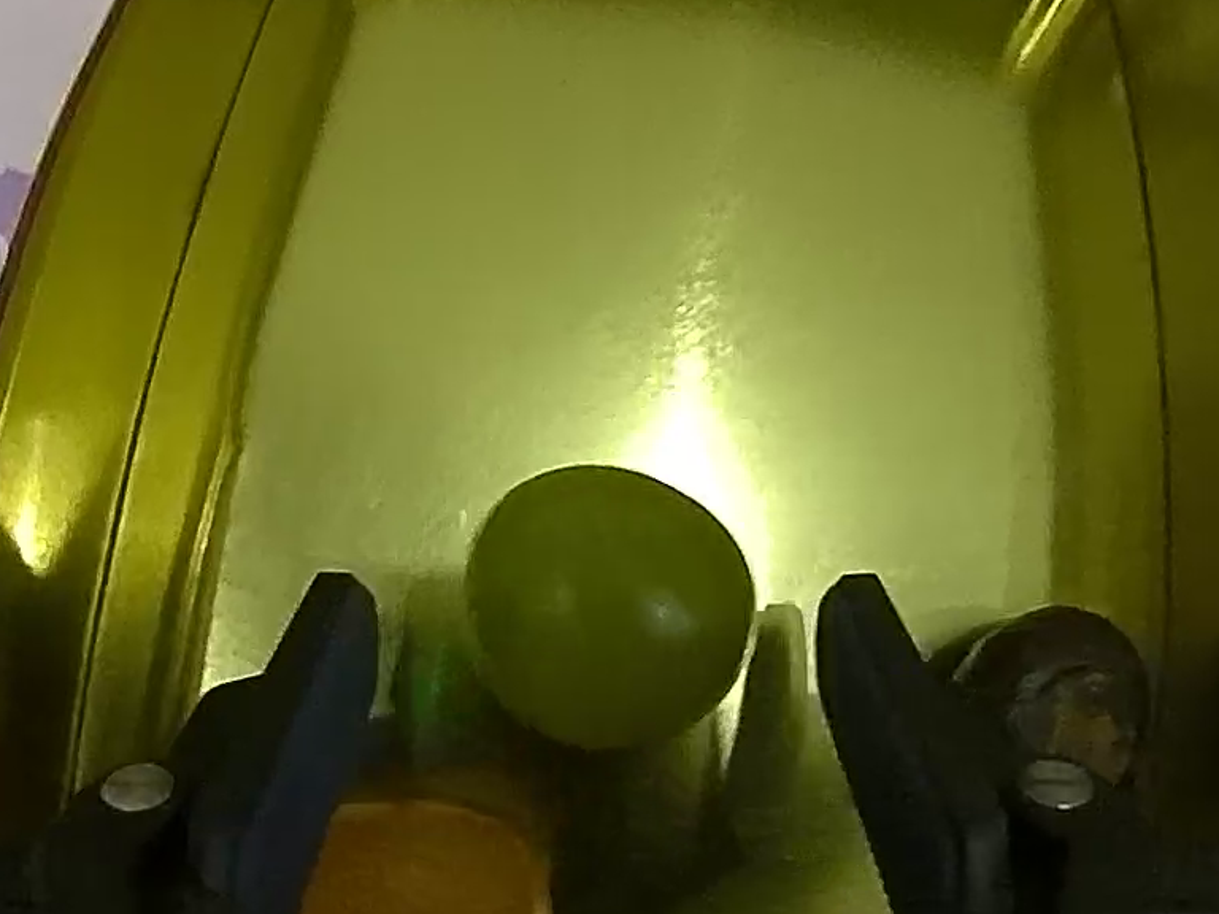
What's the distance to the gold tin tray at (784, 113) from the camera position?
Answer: 17.2 centimetres.
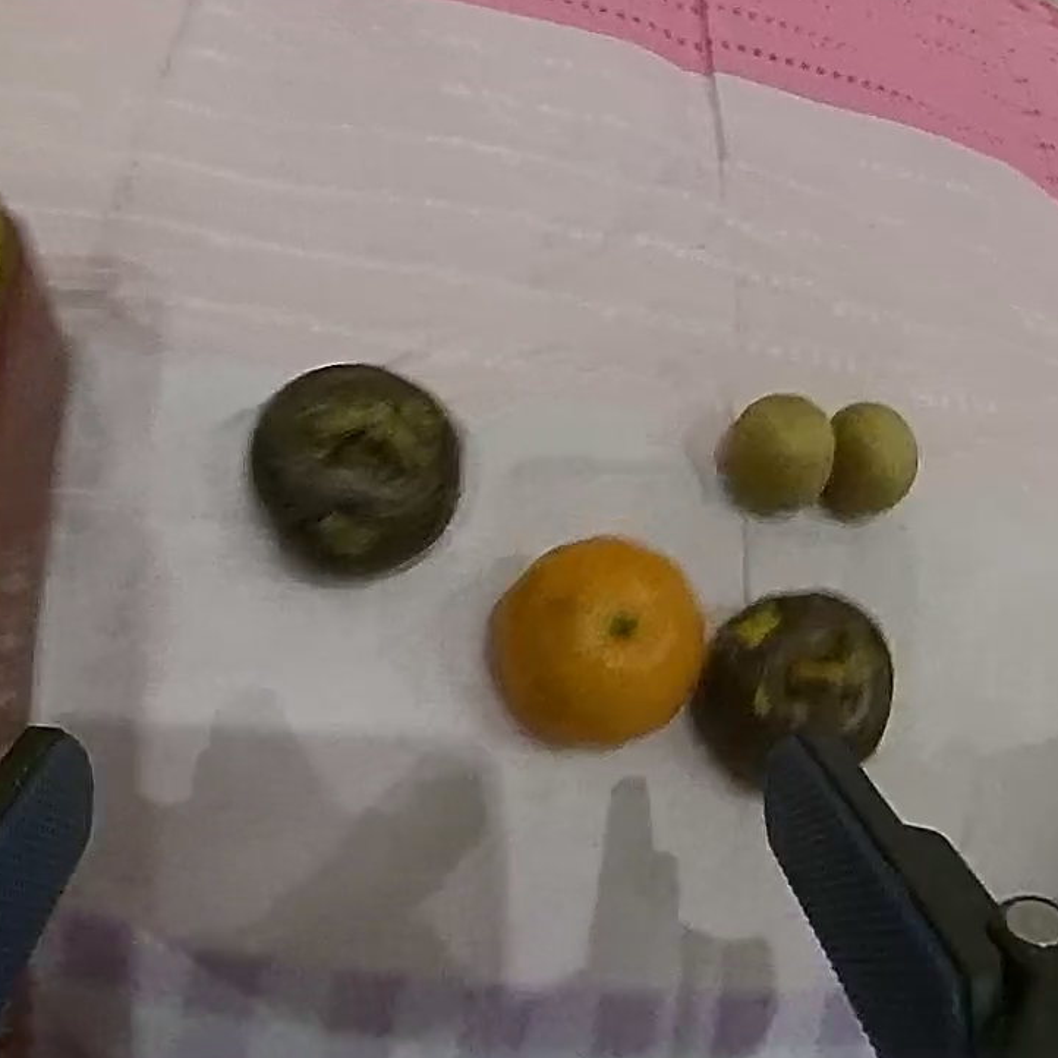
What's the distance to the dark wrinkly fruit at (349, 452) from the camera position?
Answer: 16.0 centimetres.
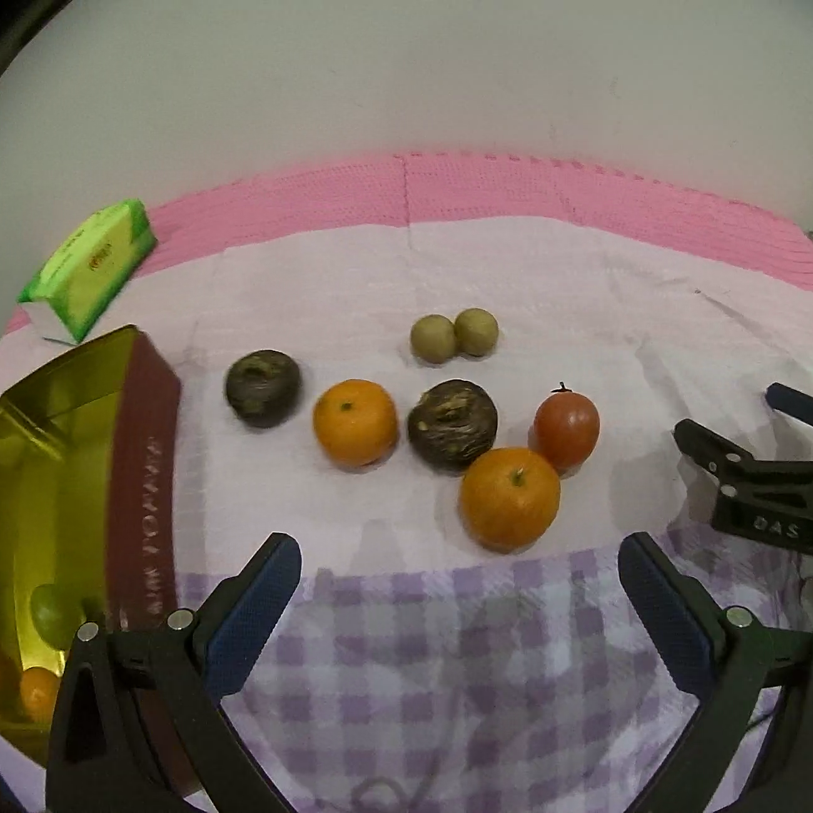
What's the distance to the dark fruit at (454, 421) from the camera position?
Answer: 16.3 centimetres.
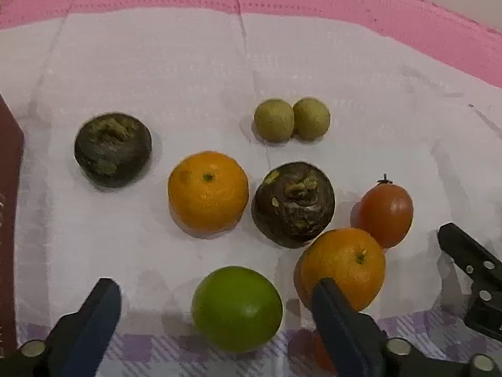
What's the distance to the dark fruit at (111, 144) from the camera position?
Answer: 15.1 centimetres.
